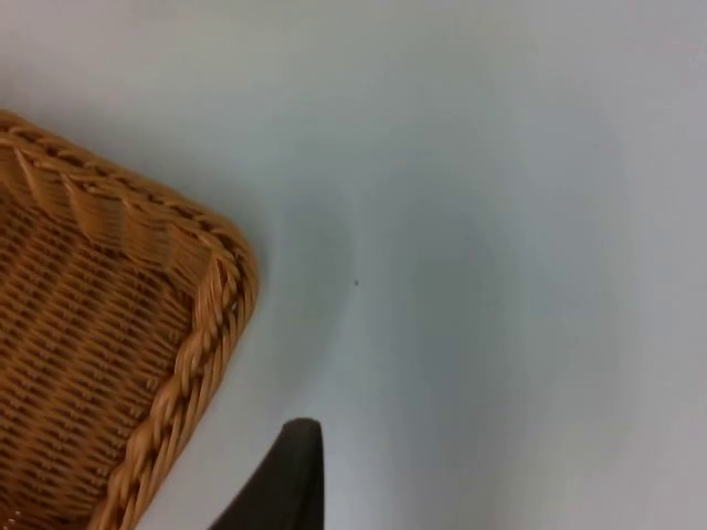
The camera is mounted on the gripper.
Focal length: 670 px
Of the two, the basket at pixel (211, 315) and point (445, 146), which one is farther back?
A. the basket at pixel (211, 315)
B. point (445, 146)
B
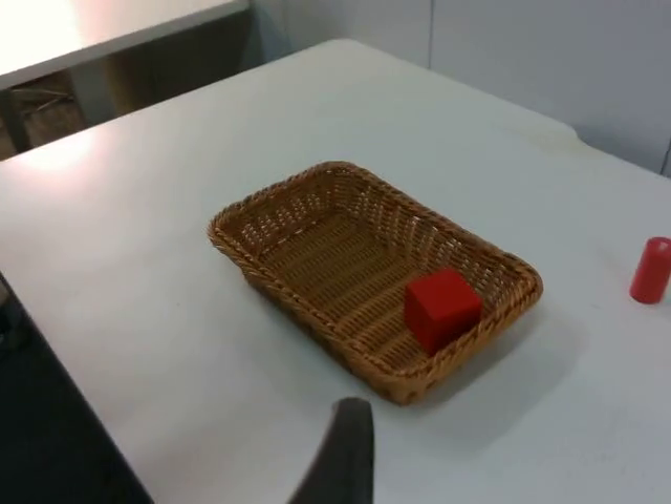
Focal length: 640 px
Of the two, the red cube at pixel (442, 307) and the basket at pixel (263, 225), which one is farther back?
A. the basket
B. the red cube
A
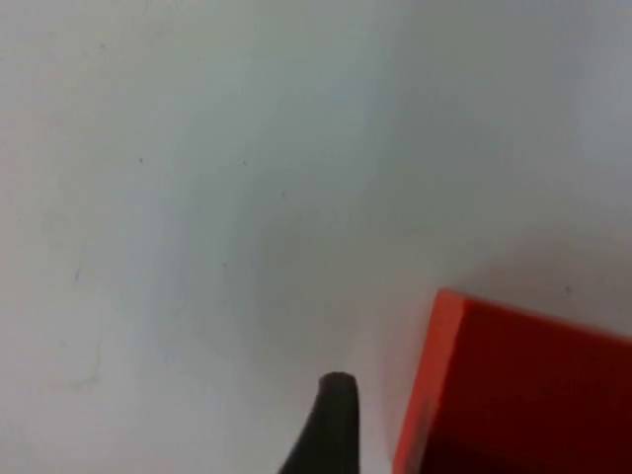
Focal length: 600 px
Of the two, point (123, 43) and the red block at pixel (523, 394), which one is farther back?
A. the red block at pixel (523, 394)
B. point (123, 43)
B
